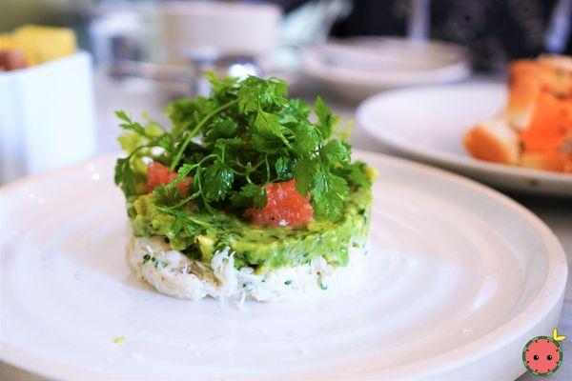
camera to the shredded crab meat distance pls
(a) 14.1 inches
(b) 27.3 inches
(a) 14.1 inches

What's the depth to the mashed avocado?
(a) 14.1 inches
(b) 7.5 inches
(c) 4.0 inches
(a) 14.1 inches

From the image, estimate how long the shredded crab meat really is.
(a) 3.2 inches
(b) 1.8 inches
(a) 3.2 inches

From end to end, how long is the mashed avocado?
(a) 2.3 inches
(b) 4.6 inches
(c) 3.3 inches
(c) 3.3 inches

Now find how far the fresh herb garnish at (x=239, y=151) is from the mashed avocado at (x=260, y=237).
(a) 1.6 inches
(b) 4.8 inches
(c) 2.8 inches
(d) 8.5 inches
(a) 1.6 inches

